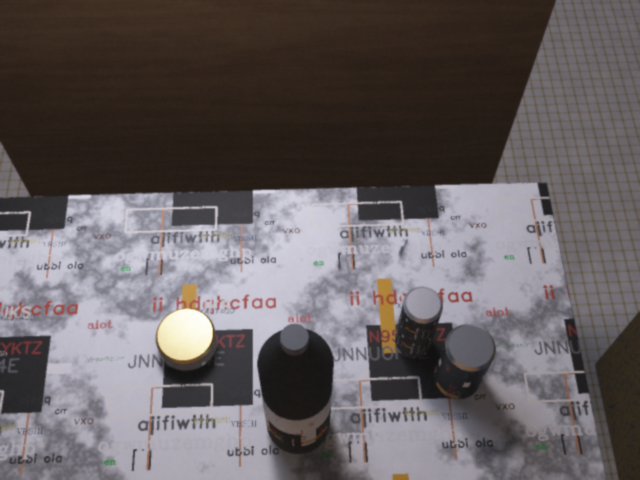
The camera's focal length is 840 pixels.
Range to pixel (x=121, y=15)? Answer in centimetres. 130.9
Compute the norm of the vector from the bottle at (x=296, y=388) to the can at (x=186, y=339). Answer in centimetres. 30.3
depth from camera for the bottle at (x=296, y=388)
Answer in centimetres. 92.7
